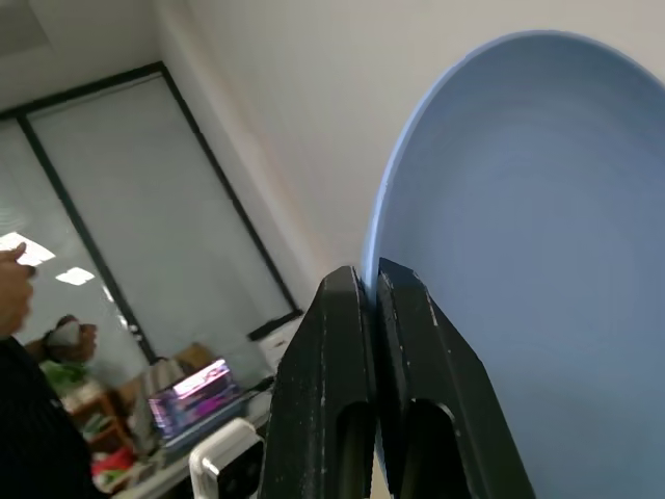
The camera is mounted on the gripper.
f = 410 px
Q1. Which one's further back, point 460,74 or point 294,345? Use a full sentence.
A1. Of point 460,74 and point 294,345, the more remote from the camera is point 460,74.

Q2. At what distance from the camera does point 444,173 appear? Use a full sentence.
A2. From the viewpoint of this photo, point 444,173 is 123 millimetres away.

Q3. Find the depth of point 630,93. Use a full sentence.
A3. Point 630,93 appears at a camera distance of 151 millimetres.

